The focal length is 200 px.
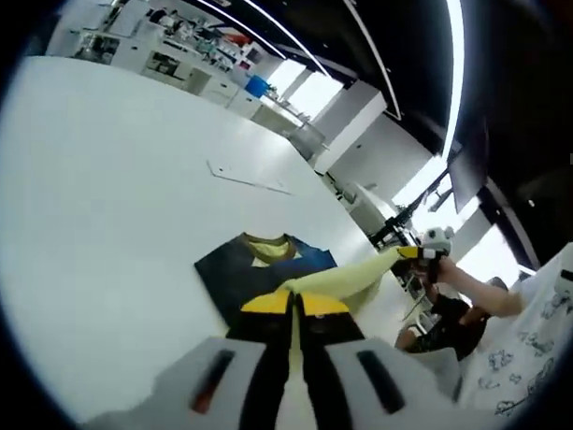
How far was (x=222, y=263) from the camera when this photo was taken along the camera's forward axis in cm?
27.2

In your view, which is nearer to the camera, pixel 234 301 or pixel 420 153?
pixel 234 301

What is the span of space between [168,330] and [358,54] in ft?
16.075

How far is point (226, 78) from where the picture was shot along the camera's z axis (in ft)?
6.636

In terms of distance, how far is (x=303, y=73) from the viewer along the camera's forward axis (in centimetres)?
567.4

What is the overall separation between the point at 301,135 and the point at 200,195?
115.96 inches

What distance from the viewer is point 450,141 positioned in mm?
2538

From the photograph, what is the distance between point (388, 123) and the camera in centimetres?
462.2

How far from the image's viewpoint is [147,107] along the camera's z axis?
0.400 metres

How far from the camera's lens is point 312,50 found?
435.0 cm

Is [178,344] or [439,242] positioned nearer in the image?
[178,344]

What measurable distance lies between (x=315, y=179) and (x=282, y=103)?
486.5 centimetres

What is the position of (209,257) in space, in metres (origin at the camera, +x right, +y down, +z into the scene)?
(-0.110, 0.061, 0.264)

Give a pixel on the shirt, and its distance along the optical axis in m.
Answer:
(266, 271), 0.320 m

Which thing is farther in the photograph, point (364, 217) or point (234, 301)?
point (364, 217)

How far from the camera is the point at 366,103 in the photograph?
3.798 metres

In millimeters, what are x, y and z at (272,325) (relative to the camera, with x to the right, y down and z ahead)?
(-7, 49, 77)

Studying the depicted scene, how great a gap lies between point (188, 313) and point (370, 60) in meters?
4.692
